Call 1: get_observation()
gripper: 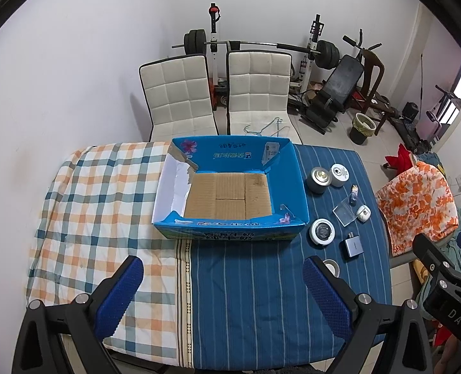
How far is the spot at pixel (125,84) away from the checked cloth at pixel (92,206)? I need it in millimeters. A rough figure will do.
They're about 899 mm apart.
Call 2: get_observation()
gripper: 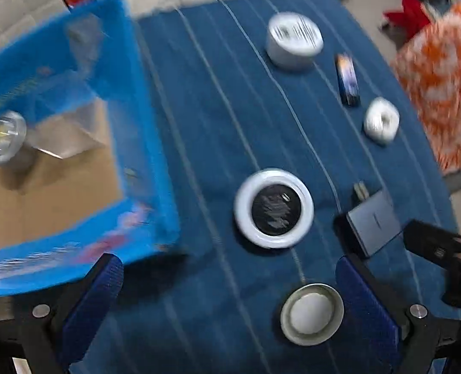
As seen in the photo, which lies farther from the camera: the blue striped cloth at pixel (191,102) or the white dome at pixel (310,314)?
The blue striped cloth, by depth.
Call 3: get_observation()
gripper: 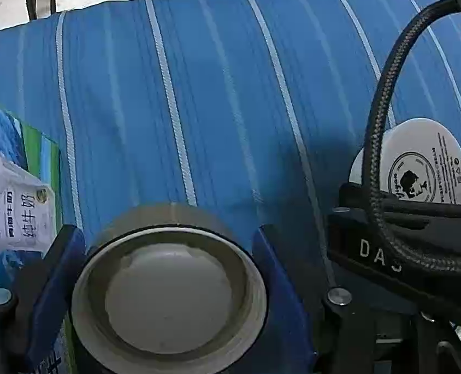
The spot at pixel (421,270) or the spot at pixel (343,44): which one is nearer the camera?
It looks like the spot at pixel (421,270) is nearer.
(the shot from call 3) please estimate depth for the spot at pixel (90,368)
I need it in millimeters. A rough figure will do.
Somewhere near 172 mm.
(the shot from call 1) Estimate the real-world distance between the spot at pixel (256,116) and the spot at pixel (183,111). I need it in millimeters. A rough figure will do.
Around 469 mm.
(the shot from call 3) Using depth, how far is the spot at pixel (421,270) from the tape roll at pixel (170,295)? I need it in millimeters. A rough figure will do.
76 mm
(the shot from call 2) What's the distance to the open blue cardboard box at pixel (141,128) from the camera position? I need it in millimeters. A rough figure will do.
About 150 mm.
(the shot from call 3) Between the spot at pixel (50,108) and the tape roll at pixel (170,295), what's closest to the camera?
That's the tape roll at pixel (170,295).
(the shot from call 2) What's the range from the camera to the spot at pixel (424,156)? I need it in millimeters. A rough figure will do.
Close to 272 mm.
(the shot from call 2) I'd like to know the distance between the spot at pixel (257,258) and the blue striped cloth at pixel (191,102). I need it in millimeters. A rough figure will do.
Roughly 178 mm in a straight line.
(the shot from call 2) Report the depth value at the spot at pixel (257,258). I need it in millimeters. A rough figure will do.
The spot at pixel (257,258) sits about 239 mm away.
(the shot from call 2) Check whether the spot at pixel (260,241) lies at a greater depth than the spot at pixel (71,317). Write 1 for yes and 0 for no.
1
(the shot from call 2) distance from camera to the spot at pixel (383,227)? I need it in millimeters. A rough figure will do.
Estimated at 225 mm.
